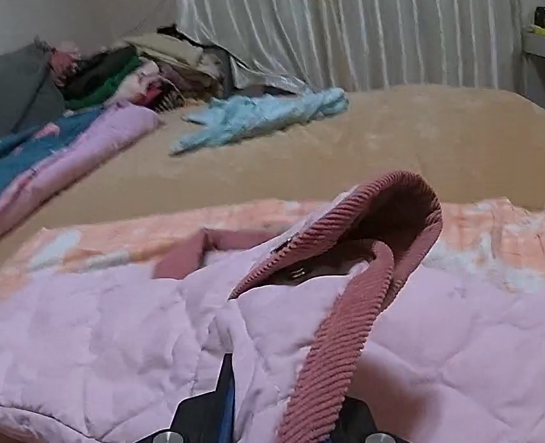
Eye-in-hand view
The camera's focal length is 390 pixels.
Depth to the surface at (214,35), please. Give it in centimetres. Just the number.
243.1
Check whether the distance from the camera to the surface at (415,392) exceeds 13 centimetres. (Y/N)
Y.
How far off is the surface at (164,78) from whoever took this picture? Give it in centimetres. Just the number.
199.5
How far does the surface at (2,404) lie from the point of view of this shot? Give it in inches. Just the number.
7.3
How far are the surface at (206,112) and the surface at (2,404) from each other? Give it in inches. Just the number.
52.9
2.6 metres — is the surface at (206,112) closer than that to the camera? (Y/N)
Y.
